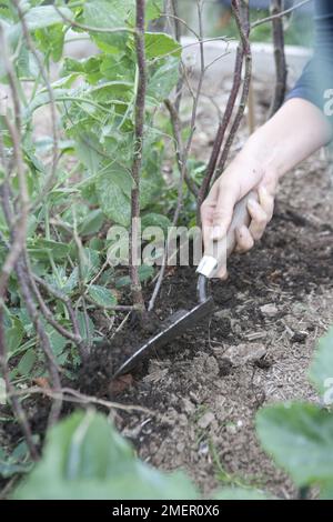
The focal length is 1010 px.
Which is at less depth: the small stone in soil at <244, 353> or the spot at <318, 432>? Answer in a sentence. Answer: The spot at <318, 432> is nearer the lens.
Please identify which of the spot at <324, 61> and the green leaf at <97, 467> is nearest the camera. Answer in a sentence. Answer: The green leaf at <97, 467> is closest.
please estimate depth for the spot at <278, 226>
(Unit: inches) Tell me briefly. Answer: 51.4 in or so.
